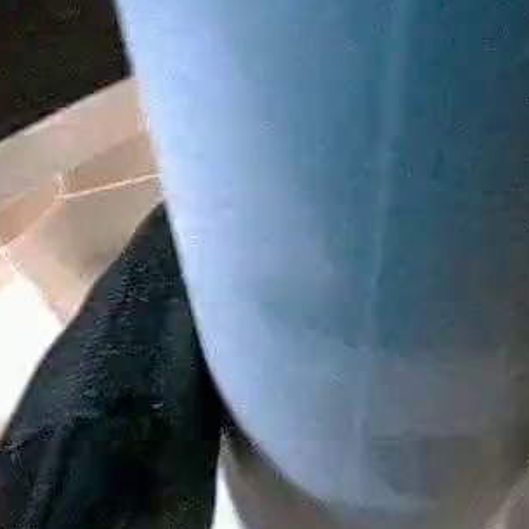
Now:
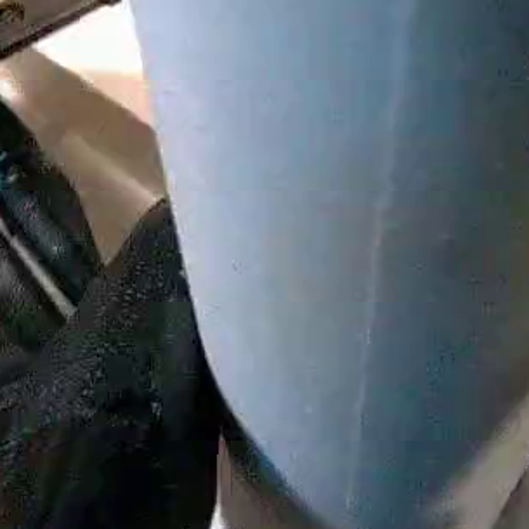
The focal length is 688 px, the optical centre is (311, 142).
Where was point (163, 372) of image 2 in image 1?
on the gripper
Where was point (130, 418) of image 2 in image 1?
on the gripper
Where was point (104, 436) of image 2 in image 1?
on the gripper
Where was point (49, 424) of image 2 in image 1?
on the gripper
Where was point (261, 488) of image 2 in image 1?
on the gripper
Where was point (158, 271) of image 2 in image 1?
on the gripper
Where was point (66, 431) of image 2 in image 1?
on the gripper
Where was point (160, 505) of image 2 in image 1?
on the gripper
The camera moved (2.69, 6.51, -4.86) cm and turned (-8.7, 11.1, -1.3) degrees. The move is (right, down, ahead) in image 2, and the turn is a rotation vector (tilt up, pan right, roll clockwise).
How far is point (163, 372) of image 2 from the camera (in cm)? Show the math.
Same point in image 1: it moves with the camera, so can't triangulate
Depth ≈ 7.4 cm
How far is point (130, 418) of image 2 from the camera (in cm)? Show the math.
Same point in image 1: it moves with the camera, so can't triangulate
Depth ≈ 6.8 cm
